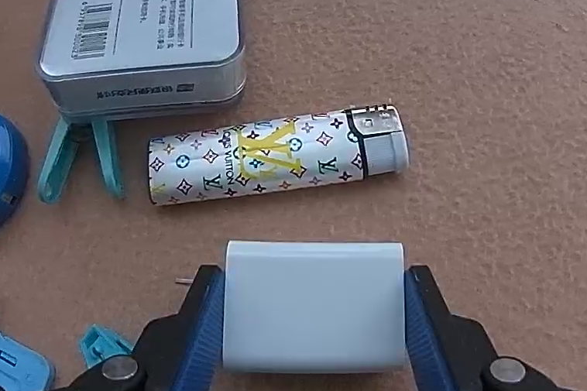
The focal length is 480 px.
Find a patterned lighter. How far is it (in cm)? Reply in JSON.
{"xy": [311, 150], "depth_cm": 14.6}
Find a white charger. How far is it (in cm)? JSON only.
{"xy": [303, 307], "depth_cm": 11.4}
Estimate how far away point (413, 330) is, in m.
0.104
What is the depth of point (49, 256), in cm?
14.8
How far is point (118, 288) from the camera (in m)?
0.143
